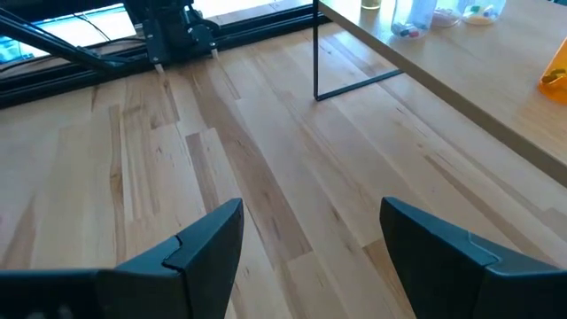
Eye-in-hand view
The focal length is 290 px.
Straight-line distance, gripper fingertips to the orange bottle at (552, 85)?
20.5 centimetres

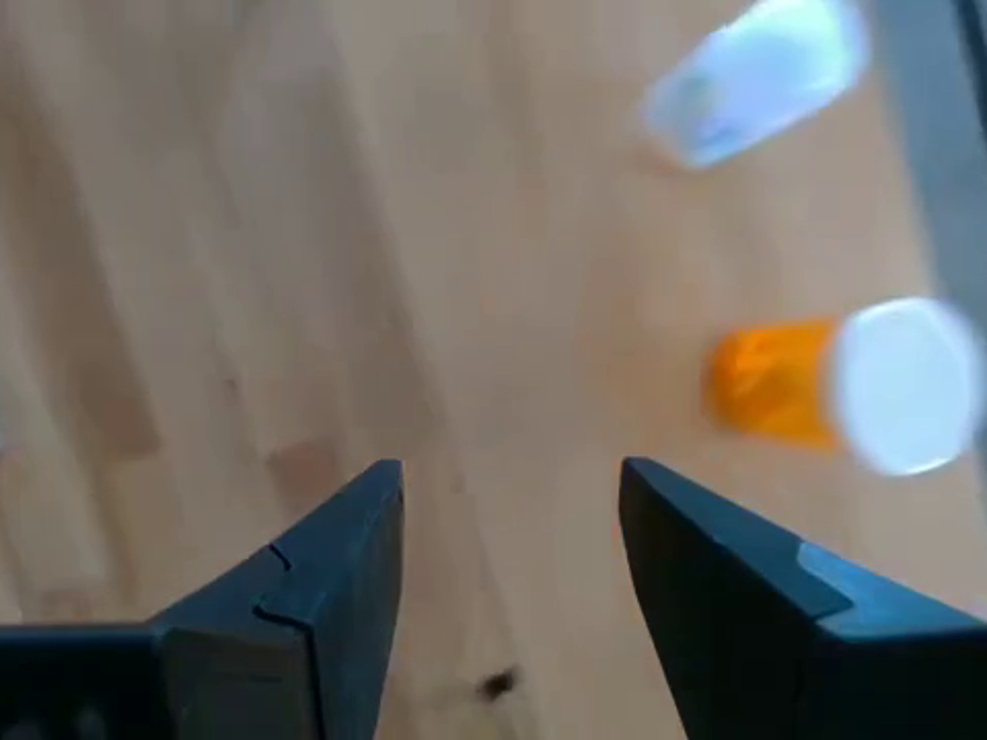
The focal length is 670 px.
Straight-line distance, gripper fingertips to the white cap at (909, 366)?
13.1 centimetres

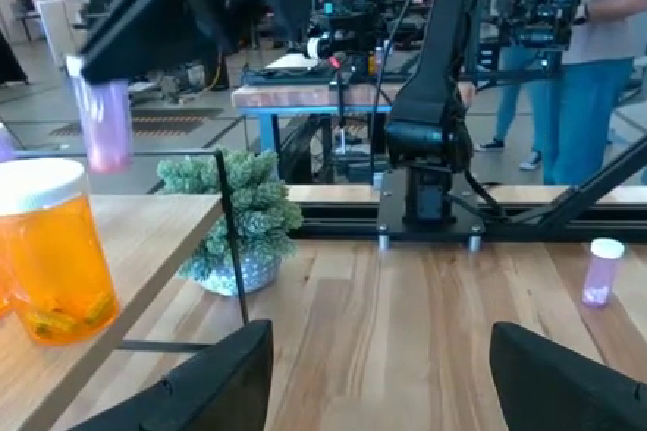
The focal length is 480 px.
Straight-line distance, gripper fingertips to the pink bottle at (606, 249)?
38.9 centimetres

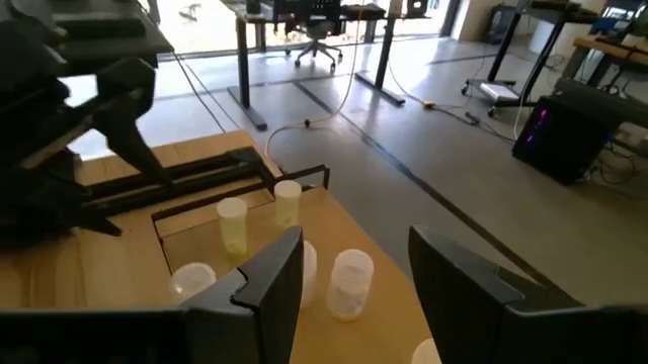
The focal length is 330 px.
Straight-line distance, gripper fingertips to the white cap at (233, 206)?
21.4 centimetres

